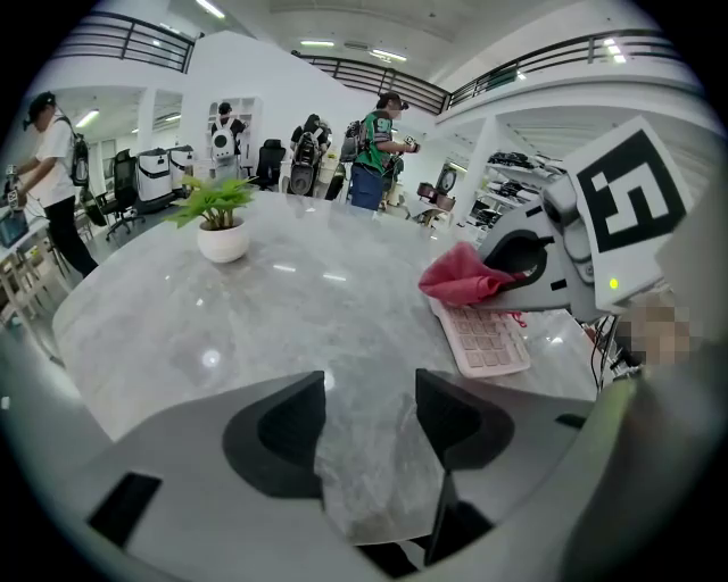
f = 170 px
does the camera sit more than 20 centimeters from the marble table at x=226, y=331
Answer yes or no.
No
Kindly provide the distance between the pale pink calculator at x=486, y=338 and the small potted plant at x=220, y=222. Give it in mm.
Best guess: 309 millimeters.
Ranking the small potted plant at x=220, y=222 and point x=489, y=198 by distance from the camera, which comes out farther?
Point x=489, y=198 sits farther back.
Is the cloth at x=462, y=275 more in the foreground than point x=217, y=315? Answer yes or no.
No
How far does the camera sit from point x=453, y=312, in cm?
Around 16.8 centimeters.
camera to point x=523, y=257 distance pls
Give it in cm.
It's about 13.2 centimeters away.
